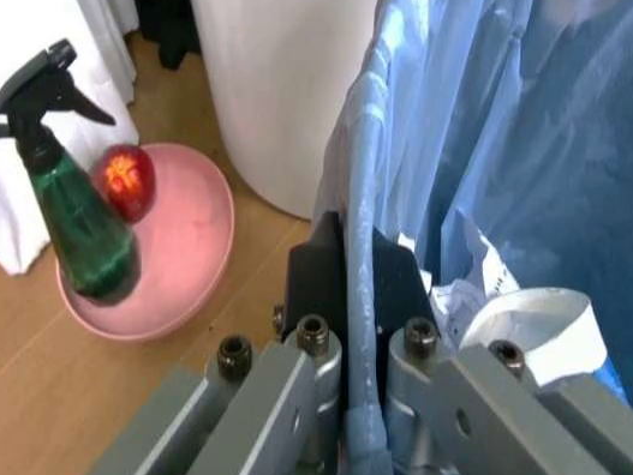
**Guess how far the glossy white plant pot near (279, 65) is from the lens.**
36.3 centimetres

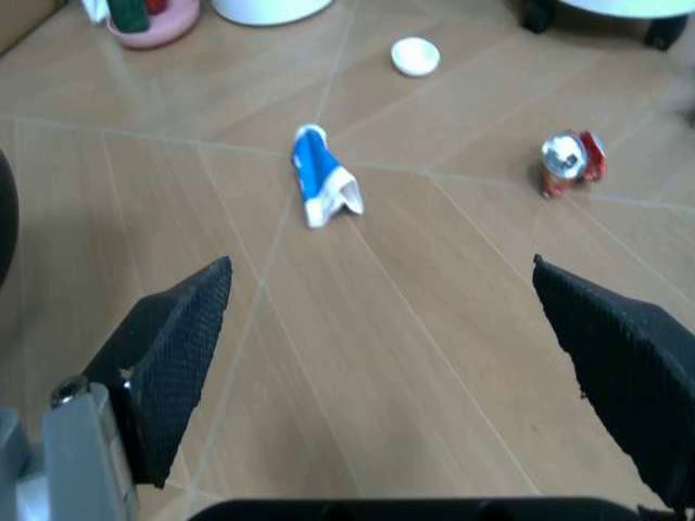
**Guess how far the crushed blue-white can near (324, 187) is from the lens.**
46.9 centimetres

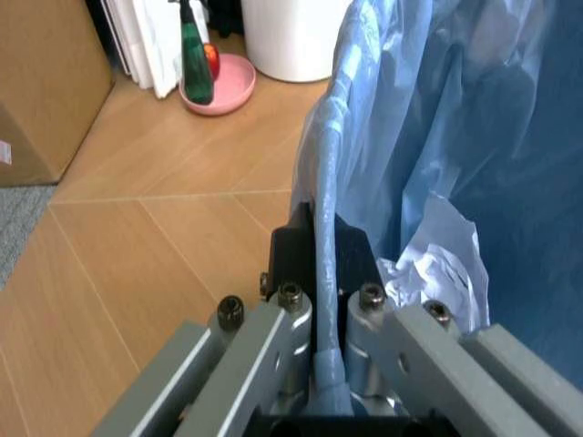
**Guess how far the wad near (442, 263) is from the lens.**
22.9 centimetres

